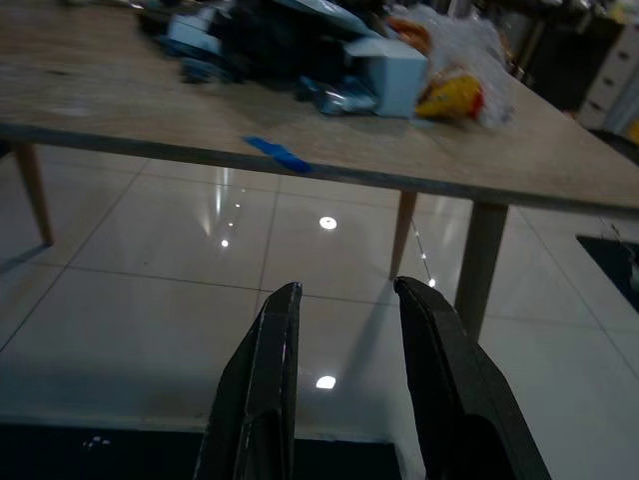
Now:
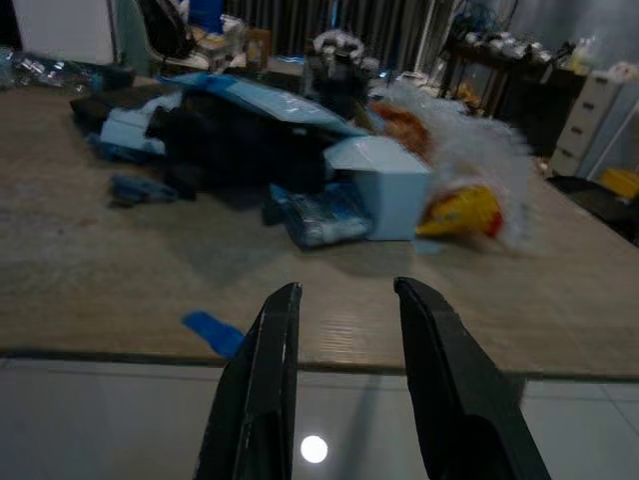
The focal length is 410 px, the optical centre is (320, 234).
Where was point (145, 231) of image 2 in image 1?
[209, 97]
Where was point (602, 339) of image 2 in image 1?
[545, 180]
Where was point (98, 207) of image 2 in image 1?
[173, 82]
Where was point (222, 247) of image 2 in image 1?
[266, 109]
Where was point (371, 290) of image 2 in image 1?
[375, 140]
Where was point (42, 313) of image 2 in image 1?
[152, 128]
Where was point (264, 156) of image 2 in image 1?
[297, 49]
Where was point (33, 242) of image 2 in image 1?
[135, 95]
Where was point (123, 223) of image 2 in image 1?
[193, 91]
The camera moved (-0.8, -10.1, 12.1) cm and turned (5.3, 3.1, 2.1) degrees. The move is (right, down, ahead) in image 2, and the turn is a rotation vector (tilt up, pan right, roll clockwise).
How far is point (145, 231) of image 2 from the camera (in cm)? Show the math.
Match in image 1: (209, 97)
Lens distortion: small
Corrected for the turn = (209, 97) rotated by (-5.3, -3.1, -2.1) degrees = (184, 141)
Shift in y = 141 - 231 = -90 px
Pixels from centre = 141 - 234 = -93 px
Depth = (focal length · move down - pixels from centre · move ahead) / shift = (410 · (-10.1) - (-93) · 12.1) / (-90) = (-4141 - (-1125.3)) / (-90) = -3015.7 / (-90) = 33.5 cm
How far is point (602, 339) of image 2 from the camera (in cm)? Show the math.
Match in image 1: (545, 180)
Lens distortion: small
Corrected for the turn = (545, 180) rotated by (-5.3, -3.1, -2.1) degrees = (514, 212)
Shift in y = 212 - 339 = -127 px
Pixels from centre = 212 - 234 = -22 px
Depth = (focal length · move down - pixels from centre · move ahead) / shift = (410 · (-10.1) - (-22) · 12.1) / (-127) = (-4141 - (-266.2)) / (-127) = -3874.8 / (-127) = 30.5 cm
